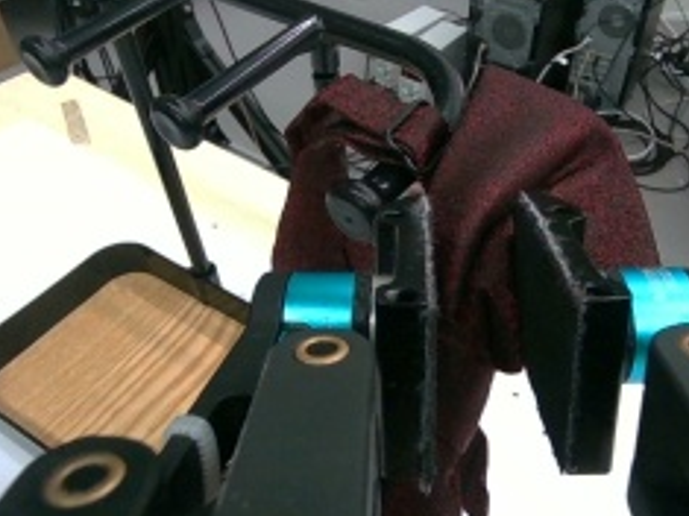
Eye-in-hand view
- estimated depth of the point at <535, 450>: 11 in
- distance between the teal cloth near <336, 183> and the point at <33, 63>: not in frame
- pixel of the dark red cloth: <505, 150>
